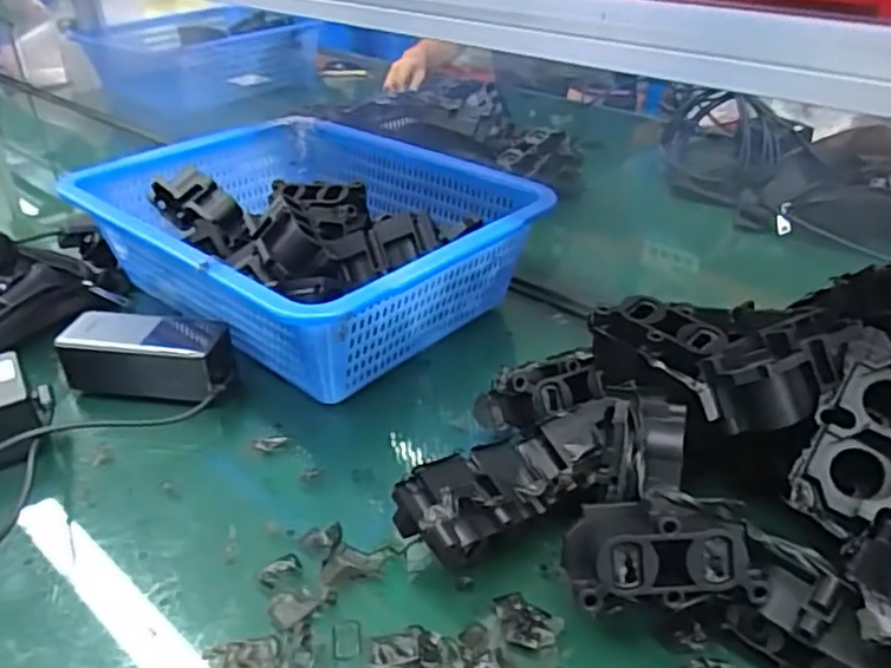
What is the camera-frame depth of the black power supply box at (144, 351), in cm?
60.4
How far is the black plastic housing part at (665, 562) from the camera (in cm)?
39.0
